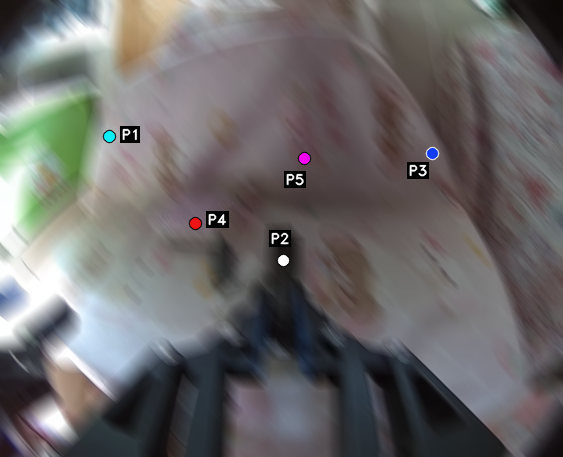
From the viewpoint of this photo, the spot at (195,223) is 17.8 cm away.
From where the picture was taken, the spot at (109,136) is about 20.2 cm away.
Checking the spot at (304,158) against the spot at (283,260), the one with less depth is the spot at (283,260).
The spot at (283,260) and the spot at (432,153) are 22.1 cm apart.
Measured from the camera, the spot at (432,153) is 19.8 cm away.
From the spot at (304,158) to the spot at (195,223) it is 12.0 cm.
